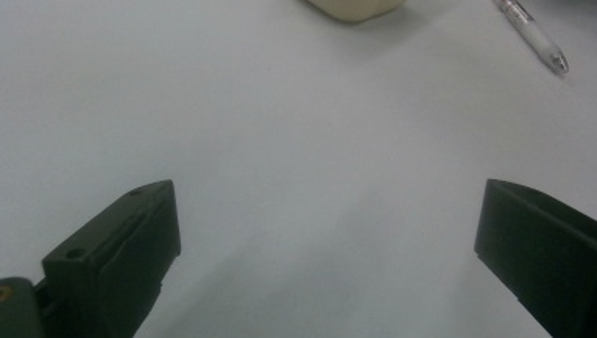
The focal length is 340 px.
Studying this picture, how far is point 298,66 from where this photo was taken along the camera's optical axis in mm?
205

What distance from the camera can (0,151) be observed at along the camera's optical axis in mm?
143

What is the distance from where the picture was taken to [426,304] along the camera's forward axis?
0.12m

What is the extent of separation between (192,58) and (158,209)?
142 millimetres

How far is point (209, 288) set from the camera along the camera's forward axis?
4.63 inches

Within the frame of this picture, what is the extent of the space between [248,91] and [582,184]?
0.584ft

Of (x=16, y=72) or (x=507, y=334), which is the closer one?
(x=507, y=334)

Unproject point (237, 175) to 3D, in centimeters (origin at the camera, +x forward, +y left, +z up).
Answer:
(15.0, 2.7, -0.3)

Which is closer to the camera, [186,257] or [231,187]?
[186,257]

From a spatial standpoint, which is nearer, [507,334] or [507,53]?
[507,334]

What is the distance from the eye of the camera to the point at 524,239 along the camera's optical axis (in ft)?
0.26

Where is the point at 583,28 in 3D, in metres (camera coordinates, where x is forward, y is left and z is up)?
(0.281, -0.235, 0.115)

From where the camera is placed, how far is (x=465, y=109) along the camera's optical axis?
0.20 meters

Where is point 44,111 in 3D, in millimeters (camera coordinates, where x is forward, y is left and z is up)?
(160, 123, 28)

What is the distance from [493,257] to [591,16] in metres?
0.33

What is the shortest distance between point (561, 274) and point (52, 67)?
230 mm

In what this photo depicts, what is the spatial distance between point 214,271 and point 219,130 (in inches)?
2.82

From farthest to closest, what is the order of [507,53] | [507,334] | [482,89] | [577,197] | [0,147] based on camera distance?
1. [507,53]
2. [482,89]
3. [577,197]
4. [0,147]
5. [507,334]

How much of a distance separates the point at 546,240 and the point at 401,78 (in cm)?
15.4

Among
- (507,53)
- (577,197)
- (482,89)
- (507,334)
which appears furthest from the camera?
(507,53)

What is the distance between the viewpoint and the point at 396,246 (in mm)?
137

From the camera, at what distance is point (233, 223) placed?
0.14 metres

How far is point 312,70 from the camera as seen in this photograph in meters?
0.20
